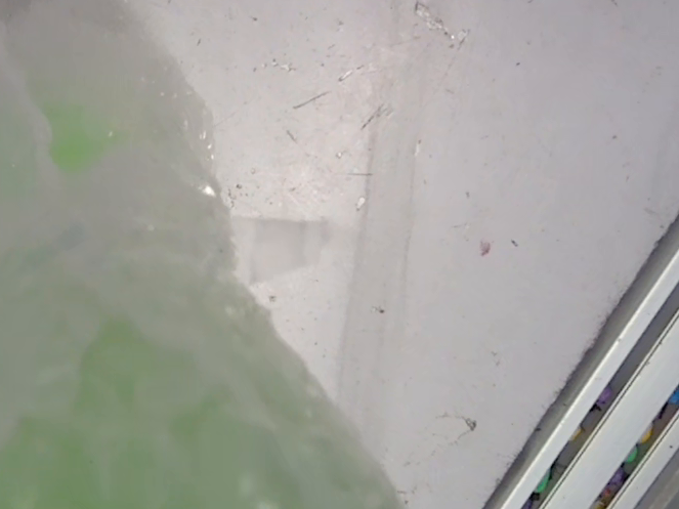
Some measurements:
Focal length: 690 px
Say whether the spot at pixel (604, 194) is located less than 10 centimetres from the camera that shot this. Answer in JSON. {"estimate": false}
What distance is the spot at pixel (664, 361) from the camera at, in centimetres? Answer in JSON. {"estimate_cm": 35.4}
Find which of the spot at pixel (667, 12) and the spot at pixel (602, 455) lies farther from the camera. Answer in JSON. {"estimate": "spot at pixel (602, 455)"}
